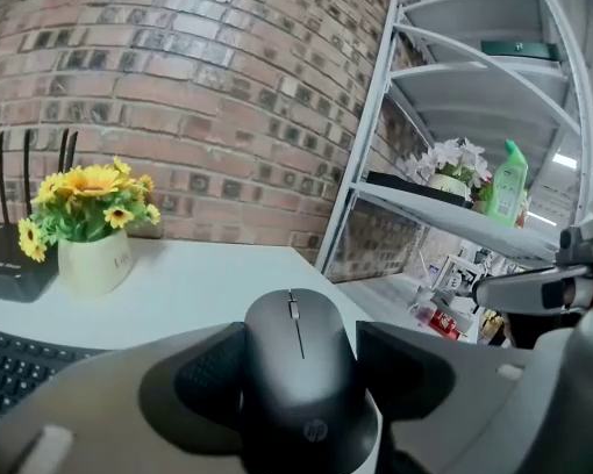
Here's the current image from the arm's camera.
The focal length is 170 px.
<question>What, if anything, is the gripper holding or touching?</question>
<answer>The gripper appears to be holding a dark computer mouse between its black fingertips.</answer>
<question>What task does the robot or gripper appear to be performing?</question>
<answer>It appears to be picking up or placing a computer mouse at a white desk.</answer>
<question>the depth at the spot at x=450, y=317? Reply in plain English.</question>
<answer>The camera sees the spot at x=450, y=317 at a depth of 52.8 cm.</answer>
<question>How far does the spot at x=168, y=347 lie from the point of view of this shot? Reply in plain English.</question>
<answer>In this image, the depth of the spot at x=168, y=347 is roughly 4.7 cm.</answer>
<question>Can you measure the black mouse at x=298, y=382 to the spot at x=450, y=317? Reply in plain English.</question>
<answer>The spot at x=450, y=317 lies at a distance from the black mouse at x=298, y=382 of about 81.3 cm.</answer>
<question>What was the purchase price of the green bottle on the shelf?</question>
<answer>The photo cannot show its price.</answer>
